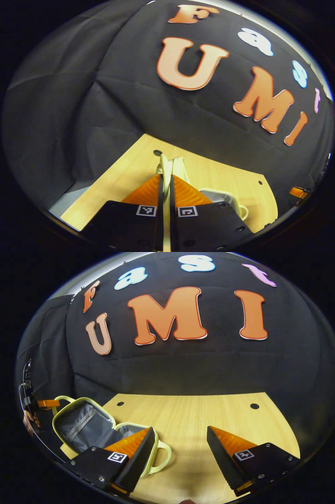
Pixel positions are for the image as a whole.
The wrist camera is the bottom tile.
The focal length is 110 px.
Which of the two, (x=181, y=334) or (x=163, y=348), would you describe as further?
(x=163, y=348)

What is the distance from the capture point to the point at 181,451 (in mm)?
337

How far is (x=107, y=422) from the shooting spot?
45.3cm

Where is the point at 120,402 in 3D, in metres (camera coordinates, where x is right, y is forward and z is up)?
(-0.345, 0.747, -0.198)

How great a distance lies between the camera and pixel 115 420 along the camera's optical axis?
564 millimetres

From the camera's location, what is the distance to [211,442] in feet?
0.379

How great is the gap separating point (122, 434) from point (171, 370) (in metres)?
0.448

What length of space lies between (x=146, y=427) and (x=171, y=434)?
0.391 feet

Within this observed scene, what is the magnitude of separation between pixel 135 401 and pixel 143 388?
0.391ft

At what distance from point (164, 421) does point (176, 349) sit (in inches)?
16.05

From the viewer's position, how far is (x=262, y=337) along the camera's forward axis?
0.360 metres

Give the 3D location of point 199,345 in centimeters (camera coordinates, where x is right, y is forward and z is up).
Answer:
(14.8, 48.9, 17.1)

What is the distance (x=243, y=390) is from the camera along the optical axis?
557 millimetres

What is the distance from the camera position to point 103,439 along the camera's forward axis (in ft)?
1.108

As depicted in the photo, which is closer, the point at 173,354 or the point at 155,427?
the point at 155,427

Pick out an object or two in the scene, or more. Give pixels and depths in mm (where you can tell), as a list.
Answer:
- pale yellow suitcase [84, 423]
- wooden table [204, 416]: 500 mm

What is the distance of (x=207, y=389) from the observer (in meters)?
0.624
